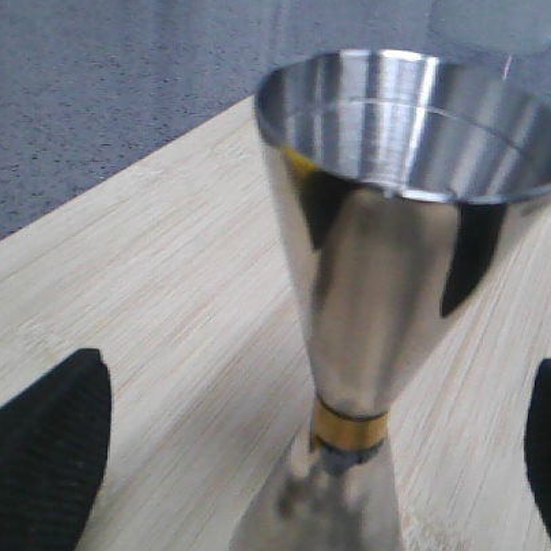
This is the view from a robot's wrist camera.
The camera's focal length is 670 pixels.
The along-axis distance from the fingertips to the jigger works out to 0.9 cm.
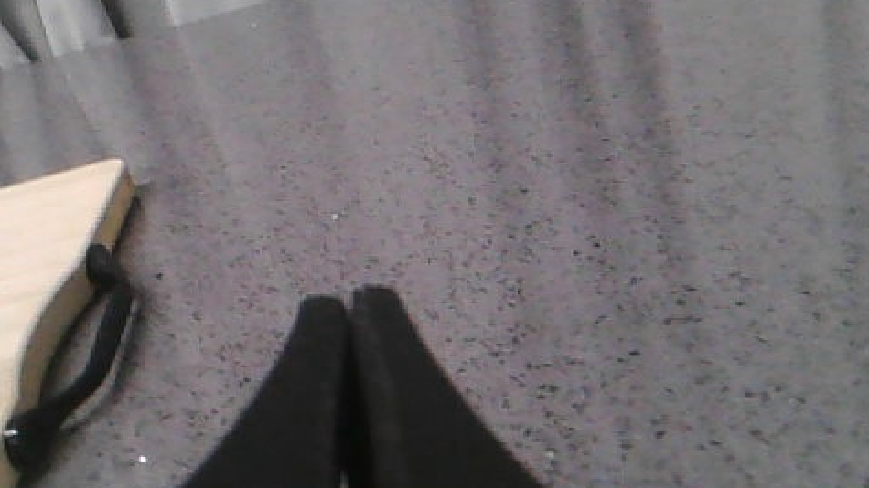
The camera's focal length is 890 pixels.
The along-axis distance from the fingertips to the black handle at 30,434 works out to 11.7 cm.
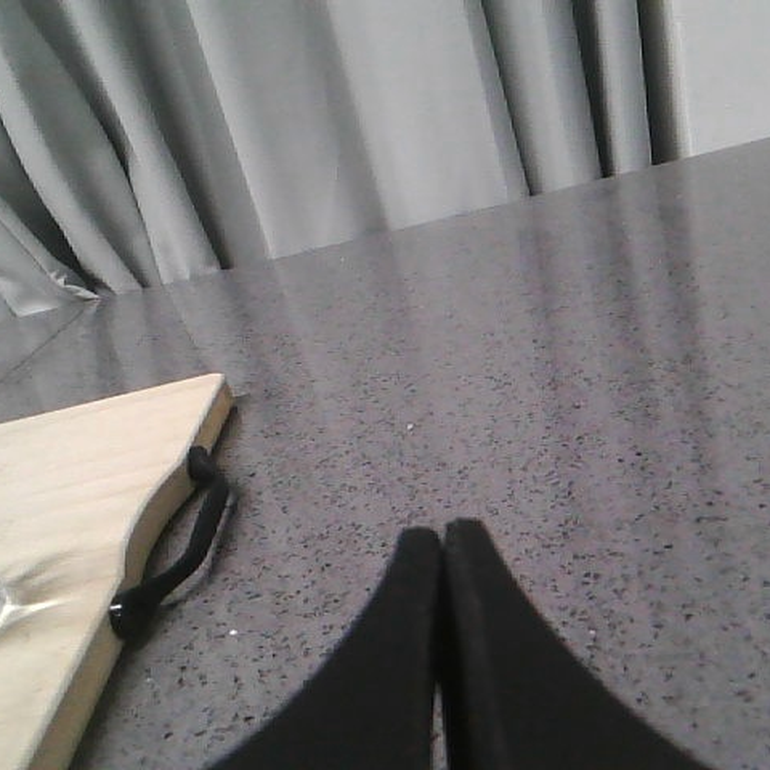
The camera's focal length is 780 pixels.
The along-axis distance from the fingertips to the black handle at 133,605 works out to 12.0 cm.
